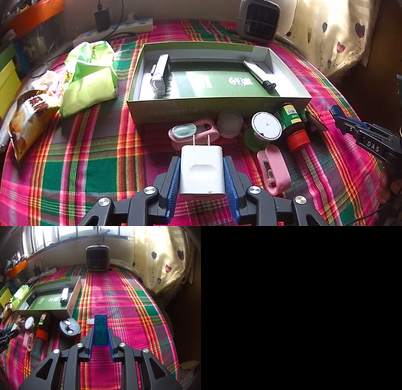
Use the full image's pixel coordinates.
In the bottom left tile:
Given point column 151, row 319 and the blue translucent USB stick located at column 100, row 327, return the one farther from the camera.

point column 151, row 319

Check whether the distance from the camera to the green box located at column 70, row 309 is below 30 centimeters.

yes

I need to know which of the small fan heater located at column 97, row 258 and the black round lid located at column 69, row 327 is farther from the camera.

the small fan heater

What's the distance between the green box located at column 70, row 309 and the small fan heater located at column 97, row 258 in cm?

27.1 centimeters

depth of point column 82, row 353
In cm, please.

6.8 centimeters

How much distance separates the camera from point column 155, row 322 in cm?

15.1 centimeters

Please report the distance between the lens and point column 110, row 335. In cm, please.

9.4 centimeters

